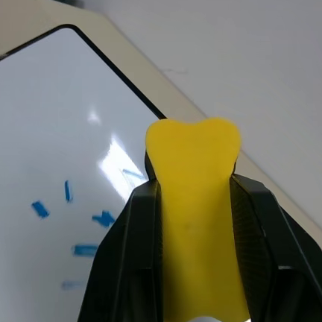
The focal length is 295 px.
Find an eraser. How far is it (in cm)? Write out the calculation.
Location: (197, 221)
Edge pixels: (192, 123), (201, 316)
Size in the image = sqrt((201 - 192)^2 + (316 - 123)^2) = 193 px
Physical size: about 6.2 cm
Depth = focal length * physical size / size in the image = 295 * 6.2 / 193 = 9.5 cm
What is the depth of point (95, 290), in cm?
5.9
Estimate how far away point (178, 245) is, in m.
0.09
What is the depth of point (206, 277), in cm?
8.6
